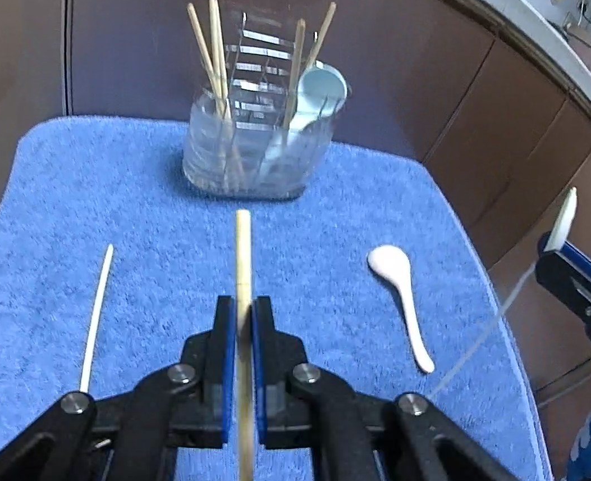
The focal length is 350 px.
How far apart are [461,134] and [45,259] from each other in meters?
0.614

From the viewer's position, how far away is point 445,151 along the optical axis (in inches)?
21.93

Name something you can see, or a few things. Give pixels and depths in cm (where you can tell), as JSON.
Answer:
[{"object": "white chopstick", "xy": [96, 314], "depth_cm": 22.4}, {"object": "white spoon", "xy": [392, 266], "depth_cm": 35.1}, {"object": "wooden chopstick", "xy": [243, 252], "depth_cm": 12.9}, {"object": "clear holder", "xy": [255, 150]}, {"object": "blue towel", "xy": [149, 185], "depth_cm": 32.3}, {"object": "pale blue spoon", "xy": [321, 89], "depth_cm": 31.7}]

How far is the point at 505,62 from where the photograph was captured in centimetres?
42.1

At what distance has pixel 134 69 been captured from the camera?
0.334 metres

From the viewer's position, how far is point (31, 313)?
20.3 cm

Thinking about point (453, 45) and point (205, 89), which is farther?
point (453, 45)

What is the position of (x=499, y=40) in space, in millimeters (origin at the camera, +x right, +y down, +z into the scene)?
(322, -286, 388)

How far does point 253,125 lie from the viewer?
0.285 metres

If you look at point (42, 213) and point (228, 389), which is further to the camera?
point (42, 213)

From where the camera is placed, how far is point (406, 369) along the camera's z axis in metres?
0.297

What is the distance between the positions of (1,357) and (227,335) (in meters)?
0.211

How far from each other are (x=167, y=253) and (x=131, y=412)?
0.781ft

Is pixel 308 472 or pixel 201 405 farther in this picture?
pixel 308 472

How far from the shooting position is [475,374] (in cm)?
32.0

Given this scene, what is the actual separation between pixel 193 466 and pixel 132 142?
0.334 metres

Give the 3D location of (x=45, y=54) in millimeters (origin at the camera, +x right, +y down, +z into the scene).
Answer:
(-283, -214, 277)

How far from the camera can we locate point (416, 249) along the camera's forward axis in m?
0.407
